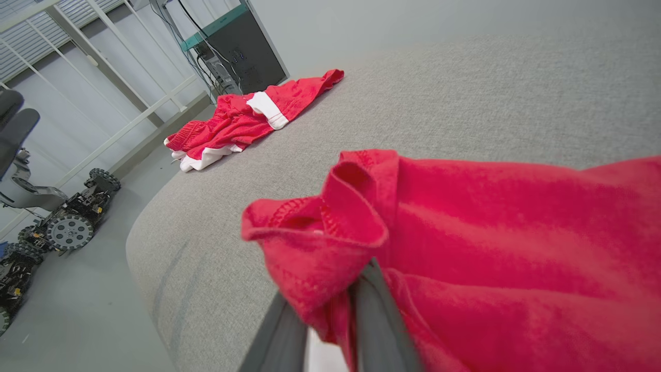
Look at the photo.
**Depth order question: does point [94, 315] come after point [68, 87] going away from the camera? Answer yes or no.**
no

**Depth order question: does point [284, 60] come after point [491, 238] going away from the camera? Answer yes or no.**
yes

**Depth order question: does point [90, 166] come after point [387, 316] going away from the camera? Answer yes or no.**
yes

**Would point [308, 156] be more than 20 centimetres from the camera in this shot? Answer yes or no.**
yes

